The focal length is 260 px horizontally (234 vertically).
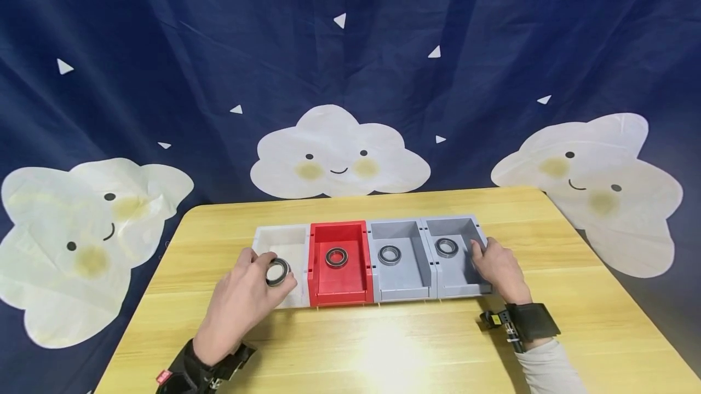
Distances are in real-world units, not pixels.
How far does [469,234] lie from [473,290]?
0.470 ft

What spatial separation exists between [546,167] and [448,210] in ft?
0.886

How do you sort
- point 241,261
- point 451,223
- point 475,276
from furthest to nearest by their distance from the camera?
point 451,223
point 475,276
point 241,261

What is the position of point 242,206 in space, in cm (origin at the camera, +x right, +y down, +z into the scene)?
(-30.5, 3.1, 71.5)

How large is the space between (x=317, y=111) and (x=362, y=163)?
183 mm

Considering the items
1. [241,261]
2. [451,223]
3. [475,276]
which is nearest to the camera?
[241,261]

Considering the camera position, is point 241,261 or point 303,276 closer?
point 241,261

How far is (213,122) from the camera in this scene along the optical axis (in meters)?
0.534

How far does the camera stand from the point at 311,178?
26.65 inches

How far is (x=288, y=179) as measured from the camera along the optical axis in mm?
678

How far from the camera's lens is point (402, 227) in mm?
586

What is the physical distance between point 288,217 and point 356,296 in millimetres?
297

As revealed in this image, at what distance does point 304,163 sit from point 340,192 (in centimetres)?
14.3

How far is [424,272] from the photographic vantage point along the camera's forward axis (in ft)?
1.853

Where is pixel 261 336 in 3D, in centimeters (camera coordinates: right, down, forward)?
(-17.2, 29.4, 48.6)

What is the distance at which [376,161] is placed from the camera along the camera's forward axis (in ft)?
2.136

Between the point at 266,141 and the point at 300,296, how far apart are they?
37.6cm

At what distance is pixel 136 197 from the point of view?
22.95 inches

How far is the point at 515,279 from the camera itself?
0.436m

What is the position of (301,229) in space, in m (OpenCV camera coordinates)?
(-0.115, 0.084, 0.584)

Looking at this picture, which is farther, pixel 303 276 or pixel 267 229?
pixel 267 229

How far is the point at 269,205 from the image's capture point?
72.2 cm
